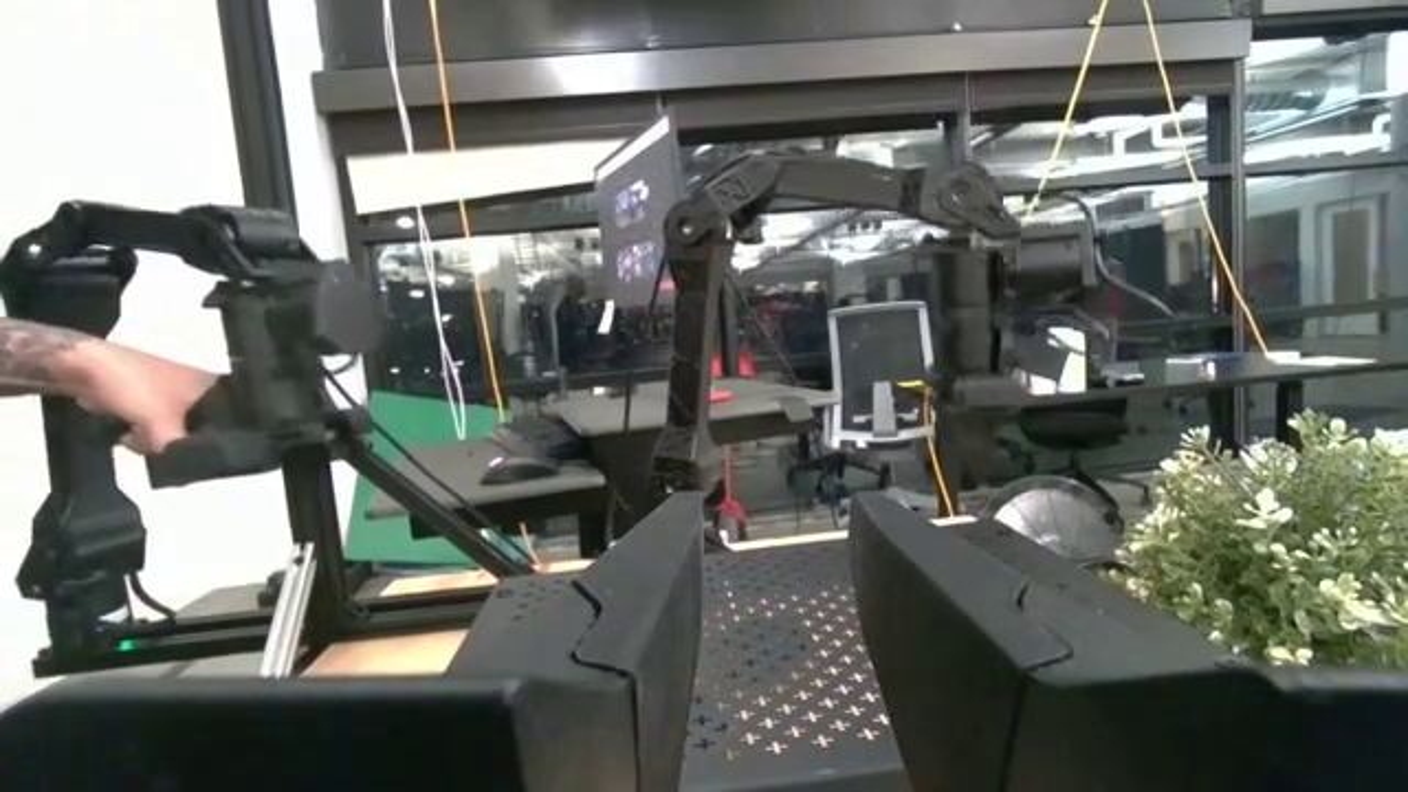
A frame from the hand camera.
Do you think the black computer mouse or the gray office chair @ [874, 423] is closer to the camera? The black computer mouse.
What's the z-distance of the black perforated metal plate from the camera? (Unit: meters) 0.274 meters.
